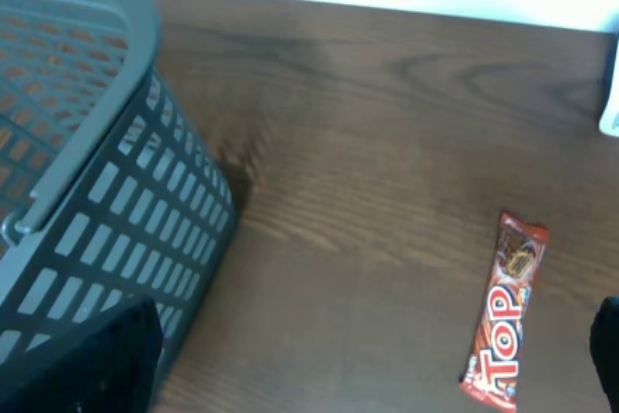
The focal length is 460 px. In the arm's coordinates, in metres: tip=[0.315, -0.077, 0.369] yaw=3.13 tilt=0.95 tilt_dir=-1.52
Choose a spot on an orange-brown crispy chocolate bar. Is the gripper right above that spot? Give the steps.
Orange-brown crispy chocolate bar: at (491, 365)
Going straight down, the gripper lands at: (408, 385)
Error right in the picture ≈ 0.078 m
Error up in the picture ≈ 0.016 m
Picture right, in the arm's axes = (cos(yaw), sin(yaw)) = (cos(3.13), sin(3.13)) = (-1.000, 0.012)
Picture up, in the arm's axes = (-sin(yaw), cos(yaw)) = (-0.012, -1.000)
Move = error right * picture right + error up * picture up = 0.078 * (-1.000, 0.012) + 0.016 * (-0.012, -1.000) = (-0.078, -0.015) m
New position = tip + move = (0.315, -0.077) + (-0.078, -0.015) = (0.237, -0.092) m
Length of the move = sqrt((-0.078)^2 + (-0.015)^2) = 0.079 m
Lined up (within 0.02 m)? 0.079 >= 0.02, so no
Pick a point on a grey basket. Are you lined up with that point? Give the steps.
Grey basket: at (77, 214)
Going straight down, the gripper lands at: (408, 385)
Error right in the picture ≈ -0.193 m
Error up in the picture ≈ 0.086 m
Picture right, in the arm's axes = (cos(yaw), sin(yaw)) = (cos(3.13), sin(3.13)) = (-1.000, 0.012)
Picture up, in the arm's axes = (-sin(yaw), cos(yaw)) = (-0.012, -1.000)
Move = error right * picture right + error up * picture up = -0.193 * (-1.000, 0.012) + 0.086 * (-0.012, -1.000) = (0.192, -0.088) m
New position = tip + move = (0.315, -0.077) + (0.192, -0.088) = (0.507, -0.165) m
Length of the move = sqrt(0.192^2 + (-0.088)^2) = 0.211 m
Lined up (within 0.02 m)? 0.211 >= 0.02, so no
